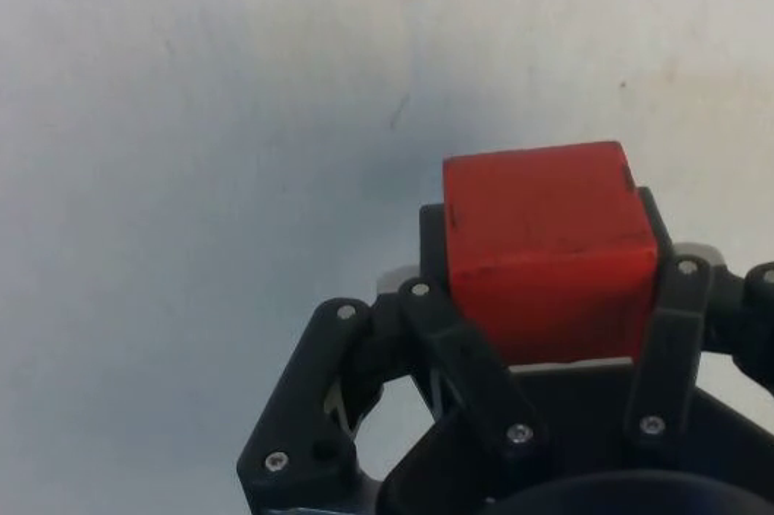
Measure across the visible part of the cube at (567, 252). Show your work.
True span ≈ 4.2 cm
Endpoints: (447, 258), (659, 249)
Span in the image = √((659 − 447)² + (258 − 249)²) = 212 px
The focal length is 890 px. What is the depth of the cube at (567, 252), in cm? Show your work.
Depth = focal length × true span ÷ span in the image = 890 × 4.2 ÷ 212 = 17.6 cm
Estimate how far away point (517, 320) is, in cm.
18.7
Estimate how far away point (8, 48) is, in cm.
31.0
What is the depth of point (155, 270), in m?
0.382
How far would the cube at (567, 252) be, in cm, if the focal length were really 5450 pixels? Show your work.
Depth = focal length × true span ÷ span in the image = 5450 × 4.2 ÷ 212 = 108.0 cm
